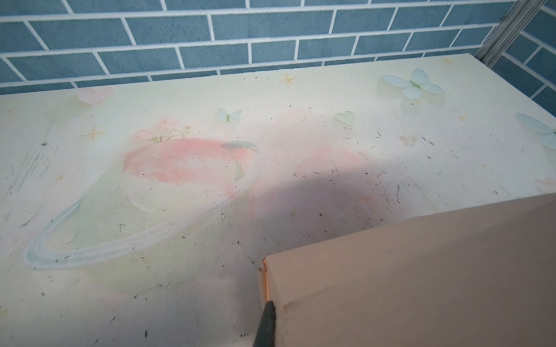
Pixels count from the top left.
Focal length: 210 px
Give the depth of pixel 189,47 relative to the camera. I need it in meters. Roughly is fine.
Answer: Close to 0.38 meters.
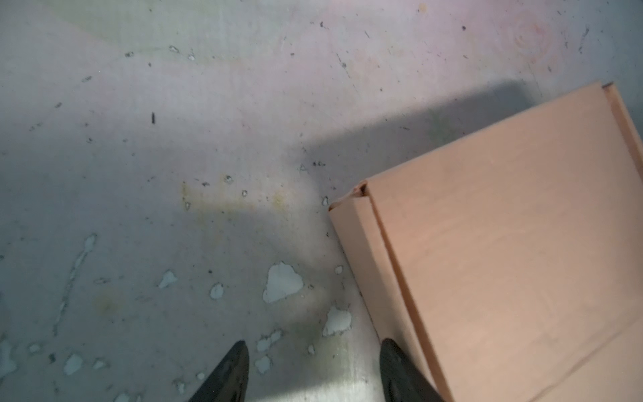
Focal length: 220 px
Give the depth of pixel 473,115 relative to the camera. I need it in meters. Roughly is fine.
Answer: Close to 0.15 meters.
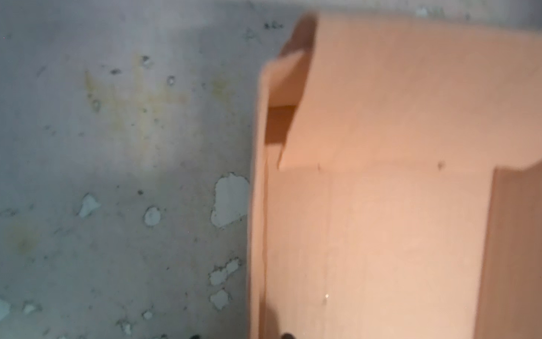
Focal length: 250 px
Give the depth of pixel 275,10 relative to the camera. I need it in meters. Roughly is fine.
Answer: Close to 0.10 meters.
